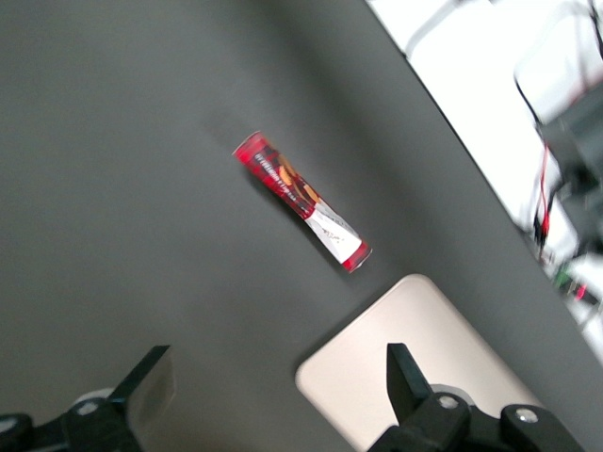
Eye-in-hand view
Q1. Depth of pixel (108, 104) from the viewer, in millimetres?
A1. roughly 526 millimetres

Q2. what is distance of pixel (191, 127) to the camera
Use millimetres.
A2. roughly 536 millimetres

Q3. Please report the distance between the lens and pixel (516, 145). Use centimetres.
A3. roughly 56.5 centimetres

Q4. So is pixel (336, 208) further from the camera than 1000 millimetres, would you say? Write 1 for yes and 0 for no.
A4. 0

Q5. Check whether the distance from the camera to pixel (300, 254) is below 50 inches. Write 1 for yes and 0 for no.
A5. 1

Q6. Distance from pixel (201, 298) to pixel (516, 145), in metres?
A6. roughly 0.546 metres

